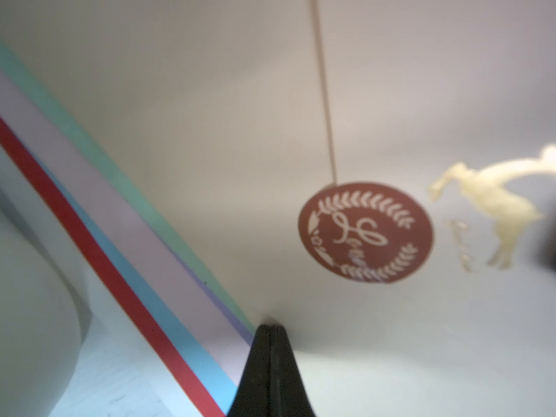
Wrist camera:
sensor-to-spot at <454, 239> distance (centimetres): 7.0
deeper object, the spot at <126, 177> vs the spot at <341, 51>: spot at <126, 177>
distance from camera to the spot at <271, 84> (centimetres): 6.5
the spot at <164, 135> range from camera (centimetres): 7.5
